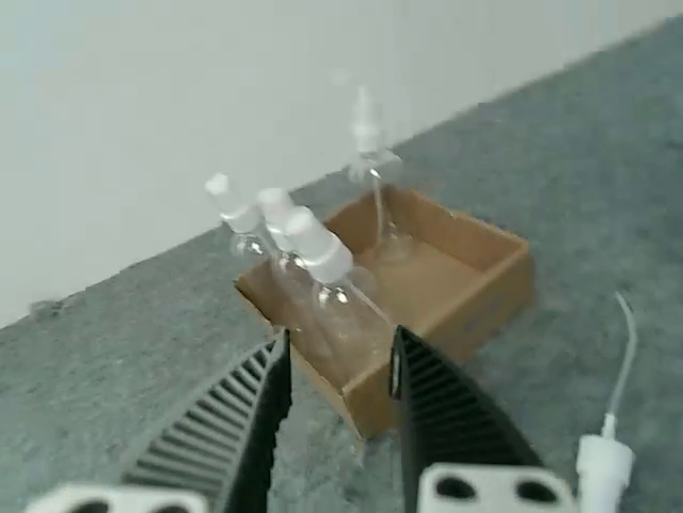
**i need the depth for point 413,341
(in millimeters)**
120

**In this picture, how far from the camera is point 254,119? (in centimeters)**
55.4

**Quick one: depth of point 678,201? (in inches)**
16.4

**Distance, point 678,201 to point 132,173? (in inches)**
21.4

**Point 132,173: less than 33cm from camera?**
No.

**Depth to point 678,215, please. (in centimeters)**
40.5

